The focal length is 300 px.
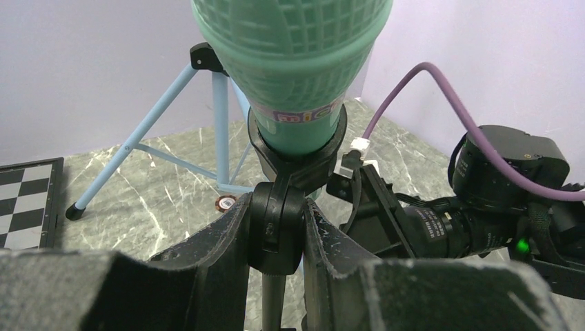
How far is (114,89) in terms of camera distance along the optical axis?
0.54m

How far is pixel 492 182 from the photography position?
23.0 centimetres

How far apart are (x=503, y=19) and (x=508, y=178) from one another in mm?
531

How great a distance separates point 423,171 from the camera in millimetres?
645

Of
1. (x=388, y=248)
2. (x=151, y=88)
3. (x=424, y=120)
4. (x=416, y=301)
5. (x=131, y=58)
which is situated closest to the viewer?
(x=416, y=301)

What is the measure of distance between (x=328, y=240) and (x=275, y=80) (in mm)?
50

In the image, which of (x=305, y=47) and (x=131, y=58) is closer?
(x=305, y=47)

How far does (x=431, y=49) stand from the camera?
2.331 ft

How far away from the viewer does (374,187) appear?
24.4cm

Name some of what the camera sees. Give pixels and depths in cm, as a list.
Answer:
- mint-green toy microphone (290, 62): 6.3 cm

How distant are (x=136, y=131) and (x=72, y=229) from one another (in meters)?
0.18

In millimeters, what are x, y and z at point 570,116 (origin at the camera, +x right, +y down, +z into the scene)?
(503, -93, 532)

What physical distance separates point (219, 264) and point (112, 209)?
0.48m

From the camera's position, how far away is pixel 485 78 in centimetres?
63.1

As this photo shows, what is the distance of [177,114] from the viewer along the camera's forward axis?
629mm

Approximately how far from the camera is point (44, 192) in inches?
17.49

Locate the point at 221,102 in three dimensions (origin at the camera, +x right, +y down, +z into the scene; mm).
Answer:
(-89, -82, 377)

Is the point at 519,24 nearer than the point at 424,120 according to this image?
Yes
